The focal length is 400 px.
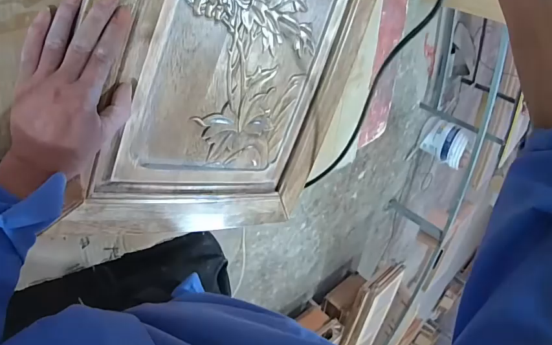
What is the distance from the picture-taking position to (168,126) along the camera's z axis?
404 millimetres

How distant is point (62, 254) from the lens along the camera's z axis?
40.6cm

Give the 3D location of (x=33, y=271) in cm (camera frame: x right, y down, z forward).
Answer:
(-27.0, 12.4, 38.5)

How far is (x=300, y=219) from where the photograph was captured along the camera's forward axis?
7.425ft

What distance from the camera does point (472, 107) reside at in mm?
3837

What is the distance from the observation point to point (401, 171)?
2977 mm

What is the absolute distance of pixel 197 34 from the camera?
0.370 metres

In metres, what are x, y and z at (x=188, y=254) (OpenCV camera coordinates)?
(-0.127, 0.124, 0.573)

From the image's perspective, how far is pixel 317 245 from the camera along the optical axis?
2.635 meters

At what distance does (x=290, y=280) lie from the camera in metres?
2.642

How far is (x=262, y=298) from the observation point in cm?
253.2

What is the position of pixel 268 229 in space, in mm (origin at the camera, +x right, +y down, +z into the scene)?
(-34, 301, 2078)
